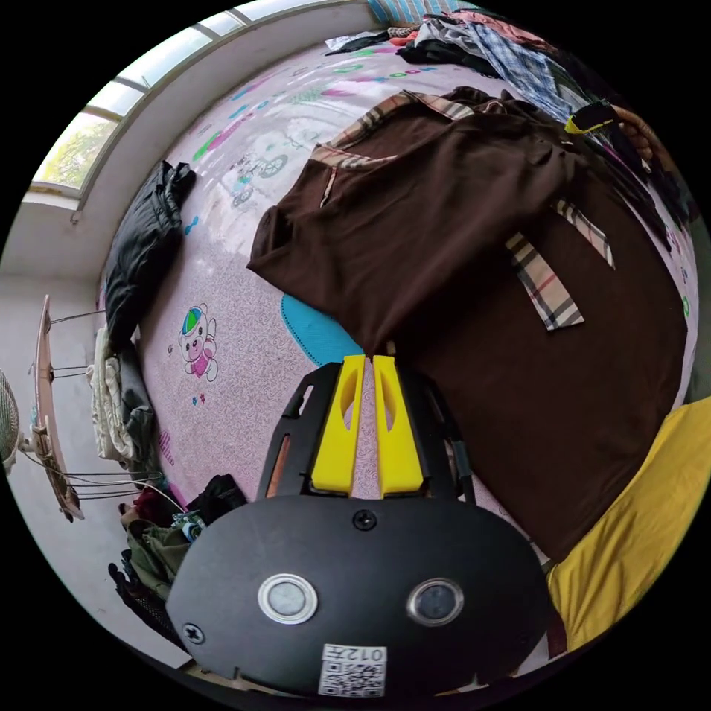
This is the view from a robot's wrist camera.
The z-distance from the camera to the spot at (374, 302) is 209mm.
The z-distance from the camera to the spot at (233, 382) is 272mm.
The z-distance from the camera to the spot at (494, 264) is 177mm.
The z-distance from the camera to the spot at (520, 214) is 151mm.
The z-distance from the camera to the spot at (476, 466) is 180mm.
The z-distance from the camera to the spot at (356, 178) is 210mm.
